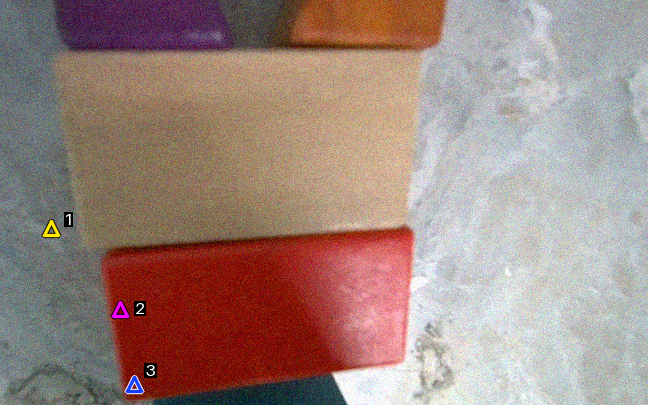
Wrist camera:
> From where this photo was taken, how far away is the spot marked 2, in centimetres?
5.7
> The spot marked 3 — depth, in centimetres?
6.1
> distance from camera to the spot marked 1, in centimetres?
7.4
